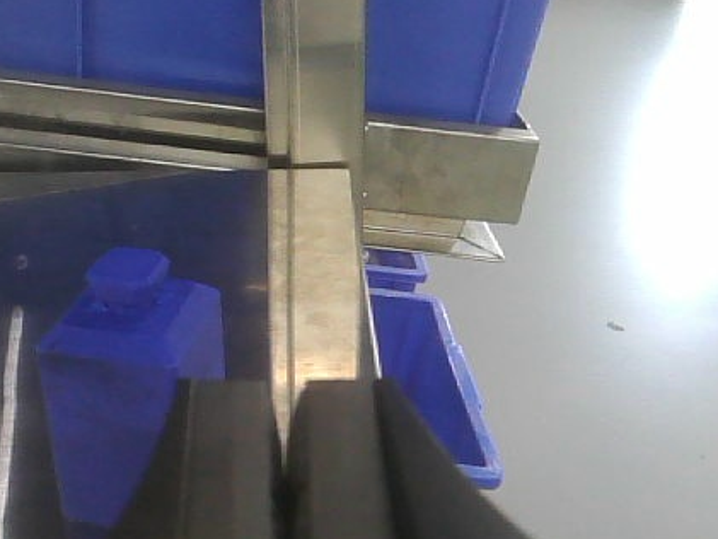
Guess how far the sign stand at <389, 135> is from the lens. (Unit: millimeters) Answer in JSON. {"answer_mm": null}
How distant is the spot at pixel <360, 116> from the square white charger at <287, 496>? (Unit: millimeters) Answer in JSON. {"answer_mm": null}
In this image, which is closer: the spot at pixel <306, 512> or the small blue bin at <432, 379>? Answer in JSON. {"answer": "spot at pixel <306, 512>"}
